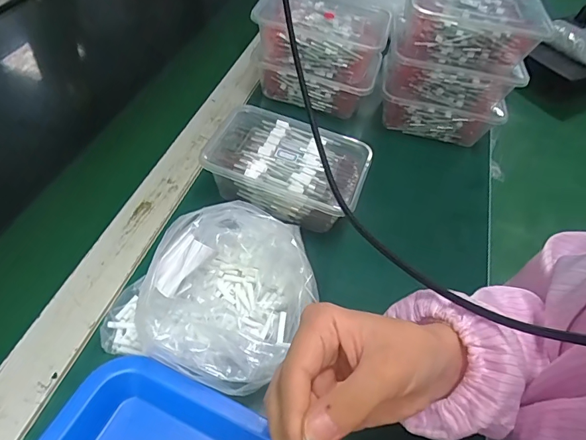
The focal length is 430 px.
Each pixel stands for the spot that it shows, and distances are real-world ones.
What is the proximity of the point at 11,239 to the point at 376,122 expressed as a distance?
97.1 cm

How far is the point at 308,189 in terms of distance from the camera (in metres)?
0.444

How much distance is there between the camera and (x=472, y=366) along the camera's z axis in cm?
25.7

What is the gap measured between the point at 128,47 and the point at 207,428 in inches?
42.47

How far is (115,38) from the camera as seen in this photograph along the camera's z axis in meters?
1.114

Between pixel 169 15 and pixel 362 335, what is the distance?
1150mm

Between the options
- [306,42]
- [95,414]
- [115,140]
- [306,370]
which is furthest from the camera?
[115,140]

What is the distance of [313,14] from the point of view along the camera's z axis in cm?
57.0

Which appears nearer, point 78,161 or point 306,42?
point 306,42

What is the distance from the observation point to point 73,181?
119.5 cm

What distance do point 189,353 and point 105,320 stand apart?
0.323 ft

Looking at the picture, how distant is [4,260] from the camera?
106.6 cm

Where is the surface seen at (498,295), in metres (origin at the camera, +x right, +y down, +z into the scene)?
(0.170, 0.063, 0.356)

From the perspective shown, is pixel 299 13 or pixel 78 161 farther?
pixel 78 161

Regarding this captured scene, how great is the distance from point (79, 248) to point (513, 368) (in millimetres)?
1123

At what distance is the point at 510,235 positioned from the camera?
4.615 ft

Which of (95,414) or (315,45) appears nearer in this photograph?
(95,414)

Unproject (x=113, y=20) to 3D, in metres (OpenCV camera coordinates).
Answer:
(-0.455, -0.503, 1.090)

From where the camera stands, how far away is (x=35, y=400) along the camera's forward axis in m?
0.339

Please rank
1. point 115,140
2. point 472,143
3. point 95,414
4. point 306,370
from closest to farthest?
point 306,370 → point 95,414 → point 472,143 → point 115,140

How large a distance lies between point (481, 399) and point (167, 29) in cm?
117.3

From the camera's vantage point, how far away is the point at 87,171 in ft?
3.952

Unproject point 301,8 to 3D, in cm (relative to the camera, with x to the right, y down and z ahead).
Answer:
(1.2, -27.8, 56.9)
